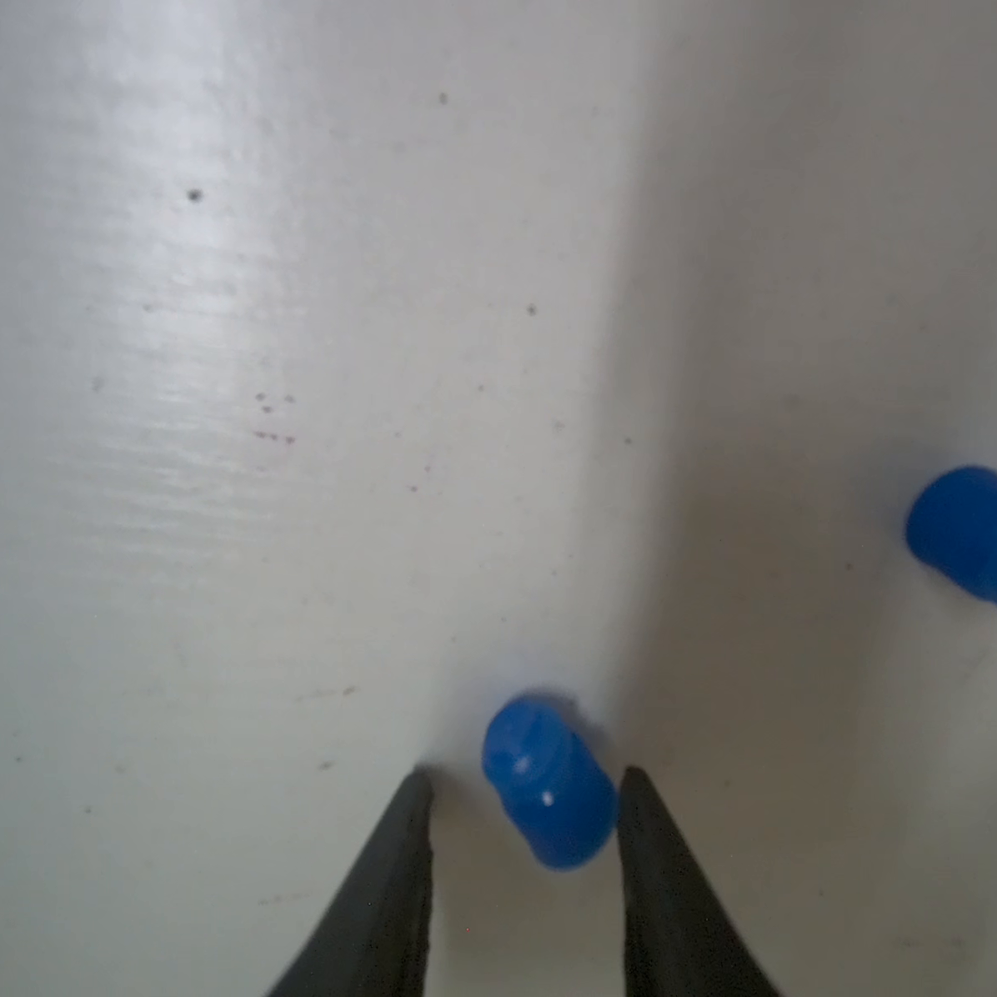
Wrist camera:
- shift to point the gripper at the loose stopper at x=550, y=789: 0 cm to the right, then 2 cm up.
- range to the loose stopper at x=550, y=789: 8 cm.
